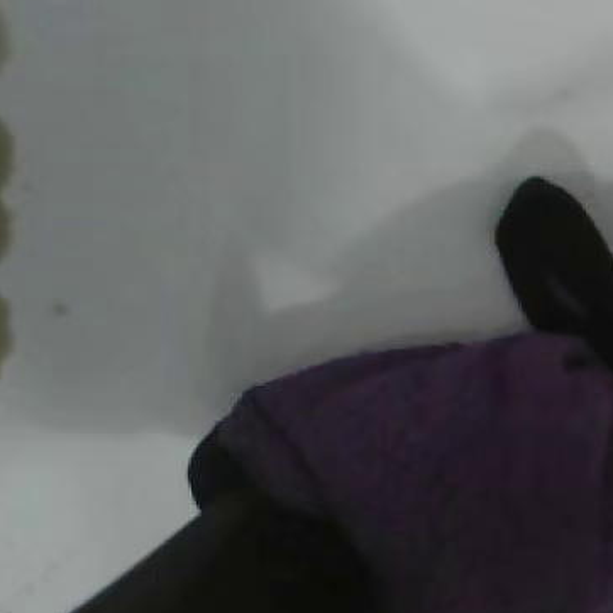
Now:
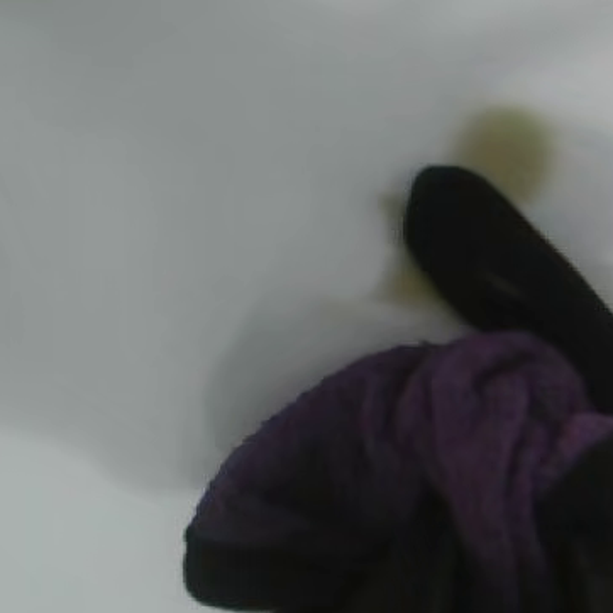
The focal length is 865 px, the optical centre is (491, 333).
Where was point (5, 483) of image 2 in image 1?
out of view
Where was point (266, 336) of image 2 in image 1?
out of view
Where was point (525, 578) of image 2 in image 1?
moved
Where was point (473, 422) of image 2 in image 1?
moved
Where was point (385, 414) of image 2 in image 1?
moved
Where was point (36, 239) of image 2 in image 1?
out of view
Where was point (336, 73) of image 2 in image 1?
out of view
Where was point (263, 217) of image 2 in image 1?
out of view
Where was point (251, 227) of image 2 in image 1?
out of view
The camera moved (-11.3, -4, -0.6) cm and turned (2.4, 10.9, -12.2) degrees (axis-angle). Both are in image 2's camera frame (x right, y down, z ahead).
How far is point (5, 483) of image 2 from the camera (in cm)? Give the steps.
In image 1: out of view, so can't triangulate
Depth by eye ≈ 14.5 cm
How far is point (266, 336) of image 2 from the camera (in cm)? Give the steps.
In image 1: out of view, so can't triangulate
Depth by eye ≈ 14.0 cm
